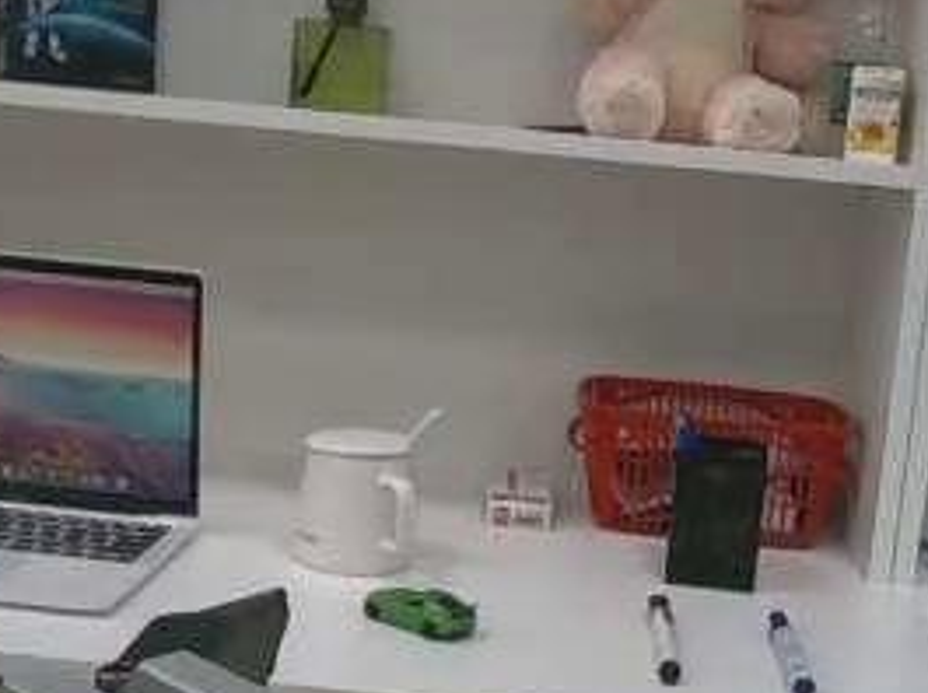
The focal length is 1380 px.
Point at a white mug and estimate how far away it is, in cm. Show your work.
Pixel: (355, 502)
Endpoints: (353, 574), (372, 432)
Apparent span = √((372 - 353)² + (574 - 432)²) = 143 px
Physical span ≈ 10.7 cm
Distance from the camera = focal length · physical span / apparent span = 1380 · 10.7 / 143 = 103.3 cm
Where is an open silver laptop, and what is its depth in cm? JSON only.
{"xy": [1, 418], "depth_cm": 107.9}
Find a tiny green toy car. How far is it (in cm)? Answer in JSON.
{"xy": [421, 610], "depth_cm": 91.6}
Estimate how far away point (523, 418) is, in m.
1.377
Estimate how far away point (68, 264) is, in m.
0.985
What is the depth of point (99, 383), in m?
1.067
